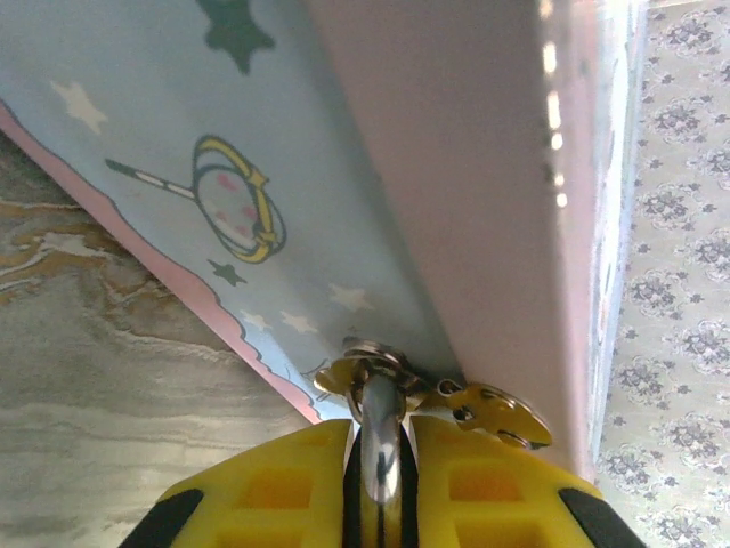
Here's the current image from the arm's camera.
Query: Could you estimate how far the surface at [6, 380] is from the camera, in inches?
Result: 2.8 in.
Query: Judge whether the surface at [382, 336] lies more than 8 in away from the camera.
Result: No.
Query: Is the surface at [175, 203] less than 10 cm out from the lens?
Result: Yes.
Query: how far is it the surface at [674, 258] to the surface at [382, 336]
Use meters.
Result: 0.635 m.
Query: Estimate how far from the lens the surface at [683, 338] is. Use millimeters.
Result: 562 mm.
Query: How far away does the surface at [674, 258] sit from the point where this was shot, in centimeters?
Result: 57.5 cm.
